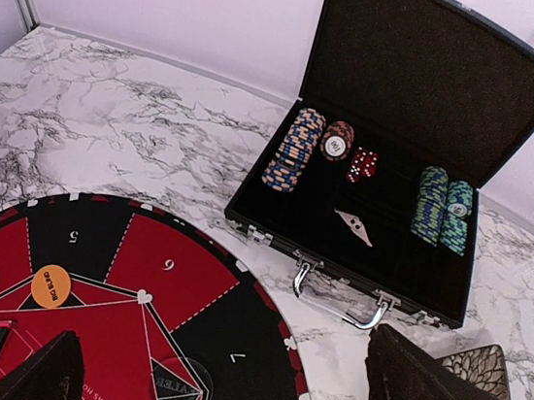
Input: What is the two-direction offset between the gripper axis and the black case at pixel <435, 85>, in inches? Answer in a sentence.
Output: Go 10.0 inches to the right and 1.8 inches up.
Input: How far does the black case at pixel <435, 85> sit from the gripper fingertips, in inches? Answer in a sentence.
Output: It's 15.1 inches.
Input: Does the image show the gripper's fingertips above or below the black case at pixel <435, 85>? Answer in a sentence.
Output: In the image, the gripper's fingertips are below the black case at pixel <435, 85>.
